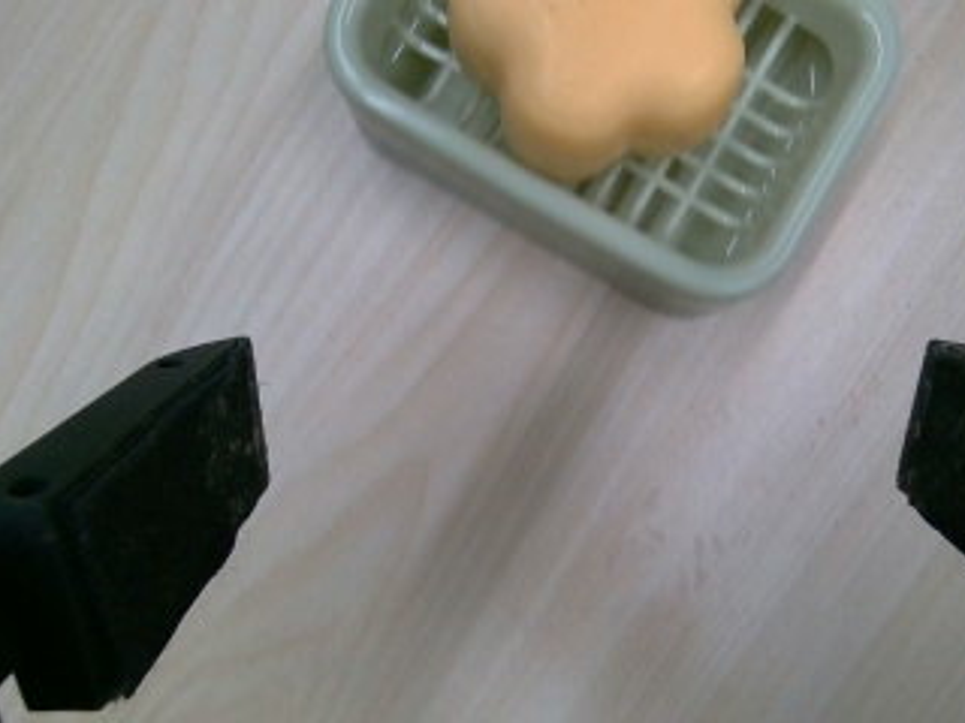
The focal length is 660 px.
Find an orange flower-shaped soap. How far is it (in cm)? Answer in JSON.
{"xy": [610, 73], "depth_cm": 13.4}
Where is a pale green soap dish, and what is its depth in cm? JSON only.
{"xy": [686, 224], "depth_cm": 17.2}
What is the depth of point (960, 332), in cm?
18.0
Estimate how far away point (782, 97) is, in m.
0.168
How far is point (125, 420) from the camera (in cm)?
6.8
